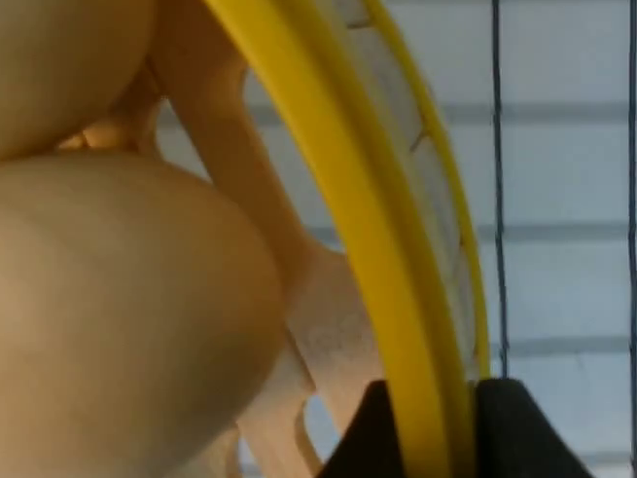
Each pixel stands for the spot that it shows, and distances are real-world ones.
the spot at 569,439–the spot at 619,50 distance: 137 millimeters.
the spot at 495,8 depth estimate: 290 millimeters.
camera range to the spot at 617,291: 301 millimeters.
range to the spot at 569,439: 307 millimeters.
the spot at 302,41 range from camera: 79 millimeters.
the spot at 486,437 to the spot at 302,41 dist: 48 millimeters.
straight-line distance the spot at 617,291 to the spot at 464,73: 93 millimeters.
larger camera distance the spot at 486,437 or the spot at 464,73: The spot at 464,73.
